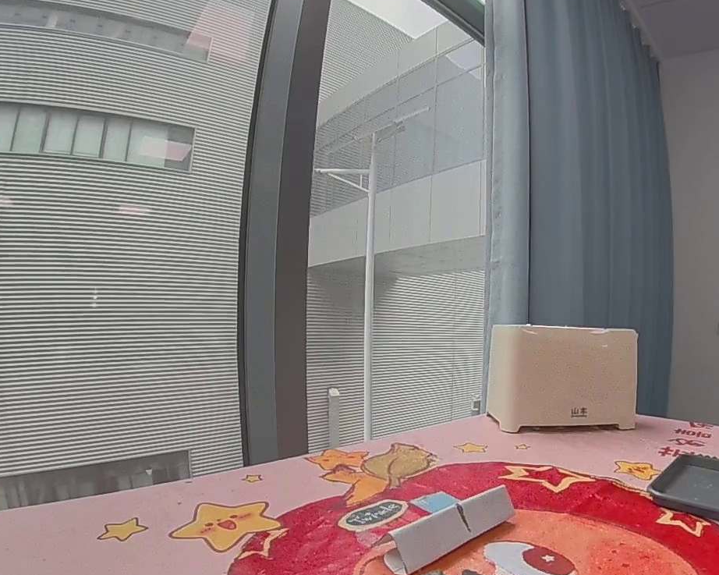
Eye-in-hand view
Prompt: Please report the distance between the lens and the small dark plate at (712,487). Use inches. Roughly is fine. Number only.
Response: 11

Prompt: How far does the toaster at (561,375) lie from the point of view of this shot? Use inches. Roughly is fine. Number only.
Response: 21

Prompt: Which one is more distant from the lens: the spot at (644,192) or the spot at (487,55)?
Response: spot at (644,192)

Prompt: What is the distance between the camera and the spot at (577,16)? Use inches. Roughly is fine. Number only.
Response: 54

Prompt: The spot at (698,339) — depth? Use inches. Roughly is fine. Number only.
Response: 77

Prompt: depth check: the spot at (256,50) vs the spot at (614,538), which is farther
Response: spot at (256,50)

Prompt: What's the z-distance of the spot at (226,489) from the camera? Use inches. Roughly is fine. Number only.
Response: 13

